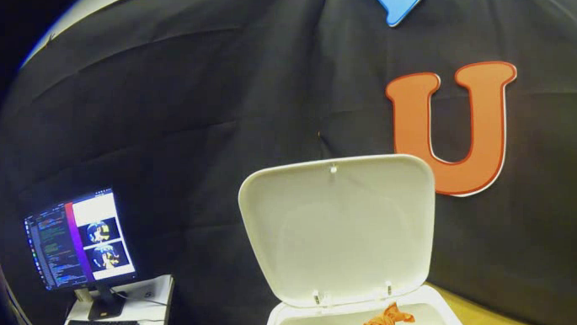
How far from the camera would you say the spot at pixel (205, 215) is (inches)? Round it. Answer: 40 inches
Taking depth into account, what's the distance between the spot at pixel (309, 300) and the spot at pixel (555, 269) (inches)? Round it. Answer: 17 inches
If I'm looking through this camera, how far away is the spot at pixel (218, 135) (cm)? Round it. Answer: 98 centimetres
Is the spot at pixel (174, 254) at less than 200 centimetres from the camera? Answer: yes
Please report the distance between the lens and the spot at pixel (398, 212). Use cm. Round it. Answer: 26 centimetres
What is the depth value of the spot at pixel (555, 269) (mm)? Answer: 250 millimetres
